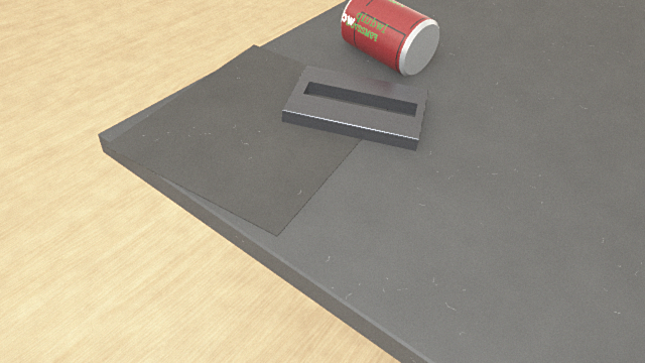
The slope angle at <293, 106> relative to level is 1 deg.
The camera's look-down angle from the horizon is 44 deg.
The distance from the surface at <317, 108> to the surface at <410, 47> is 14.3 cm.
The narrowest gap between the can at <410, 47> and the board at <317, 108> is 2.7 cm.
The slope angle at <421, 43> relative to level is 90 deg.
